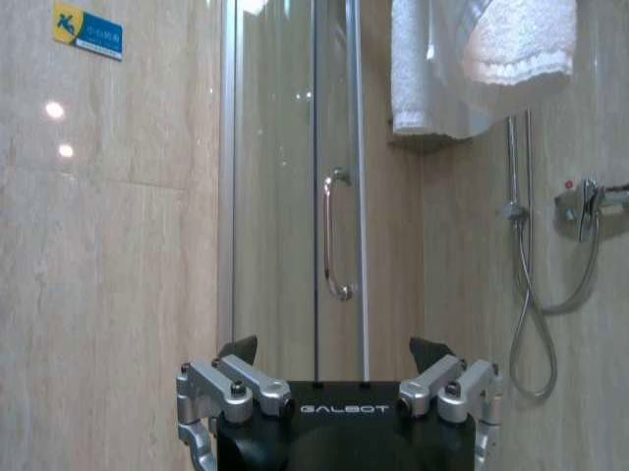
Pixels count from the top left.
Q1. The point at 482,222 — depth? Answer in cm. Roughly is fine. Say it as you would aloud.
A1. One hundred three centimetres.

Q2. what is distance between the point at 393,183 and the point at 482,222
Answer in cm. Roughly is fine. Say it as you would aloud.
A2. Thirty centimetres.

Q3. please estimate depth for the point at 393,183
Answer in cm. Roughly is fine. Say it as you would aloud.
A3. One hundred fifteen centimetres.

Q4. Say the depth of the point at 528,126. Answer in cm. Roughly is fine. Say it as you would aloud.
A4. Ninety-one centimetres.

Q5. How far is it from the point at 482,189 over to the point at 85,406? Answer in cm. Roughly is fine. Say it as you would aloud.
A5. One hundred fourteen centimetres.

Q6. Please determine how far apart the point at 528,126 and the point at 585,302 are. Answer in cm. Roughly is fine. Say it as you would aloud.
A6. Thirty-eight centimetres.

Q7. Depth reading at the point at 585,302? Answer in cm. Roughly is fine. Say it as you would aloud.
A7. Eighty centimetres.

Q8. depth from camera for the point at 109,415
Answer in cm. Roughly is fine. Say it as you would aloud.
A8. Sixty-eight centimetres.

